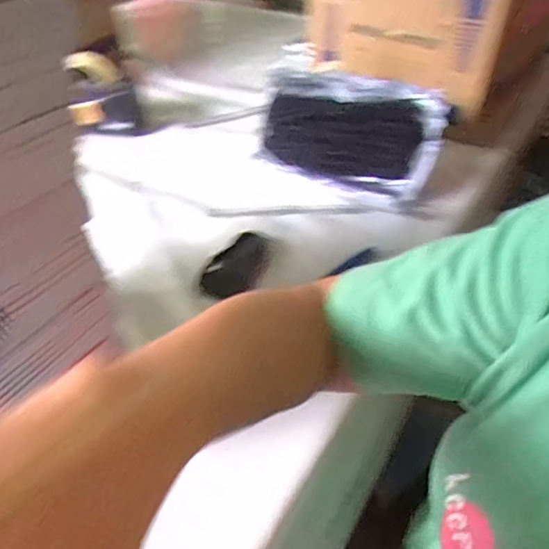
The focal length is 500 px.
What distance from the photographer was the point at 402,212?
69.0cm

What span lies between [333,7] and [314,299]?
75.2cm

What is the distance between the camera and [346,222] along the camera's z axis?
2.269 feet

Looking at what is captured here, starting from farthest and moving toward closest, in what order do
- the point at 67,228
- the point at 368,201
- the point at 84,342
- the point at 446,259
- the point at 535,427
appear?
the point at 368,201, the point at 84,342, the point at 67,228, the point at 446,259, the point at 535,427

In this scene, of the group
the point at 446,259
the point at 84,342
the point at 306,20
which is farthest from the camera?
the point at 306,20

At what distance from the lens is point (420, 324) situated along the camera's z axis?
0.819ft

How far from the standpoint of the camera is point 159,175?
0.895 m

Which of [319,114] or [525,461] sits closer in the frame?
[525,461]

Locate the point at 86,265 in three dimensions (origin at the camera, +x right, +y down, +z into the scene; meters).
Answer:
(-0.166, -0.008, 0.439)

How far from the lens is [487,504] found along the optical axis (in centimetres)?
25.5

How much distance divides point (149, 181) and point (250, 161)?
249 mm

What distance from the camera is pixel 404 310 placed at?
0.842 feet

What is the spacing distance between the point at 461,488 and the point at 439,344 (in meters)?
0.090

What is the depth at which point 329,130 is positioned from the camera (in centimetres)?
73.7

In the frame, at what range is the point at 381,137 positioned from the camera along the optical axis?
73.5 cm

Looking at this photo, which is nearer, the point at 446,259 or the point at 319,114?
the point at 446,259

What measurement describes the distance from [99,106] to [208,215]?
0.352 m

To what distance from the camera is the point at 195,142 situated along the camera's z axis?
2.804 ft

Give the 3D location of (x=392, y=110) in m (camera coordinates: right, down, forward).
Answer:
(0.176, -0.244, 0.741)

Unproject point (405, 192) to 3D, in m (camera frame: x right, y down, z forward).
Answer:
(0.189, -0.119, 0.718)

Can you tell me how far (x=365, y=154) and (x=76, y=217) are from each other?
1.509 feet

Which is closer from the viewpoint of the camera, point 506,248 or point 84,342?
point 506,248

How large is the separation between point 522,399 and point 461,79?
71.5 cm
